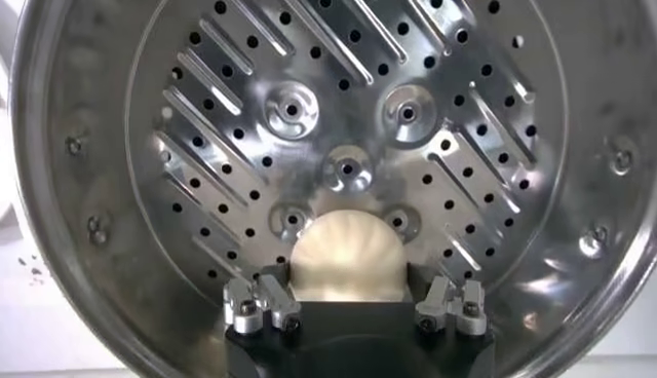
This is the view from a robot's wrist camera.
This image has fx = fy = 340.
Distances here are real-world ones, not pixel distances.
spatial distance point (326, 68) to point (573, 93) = 14.6 cm.
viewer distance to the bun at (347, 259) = 22.7 cm.
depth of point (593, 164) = 19.6 cm.
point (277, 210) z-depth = 23.2 cm.
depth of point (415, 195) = 22.7 cm.
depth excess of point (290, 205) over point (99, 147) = 4.2 cm.
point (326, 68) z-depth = 20.3 cm.
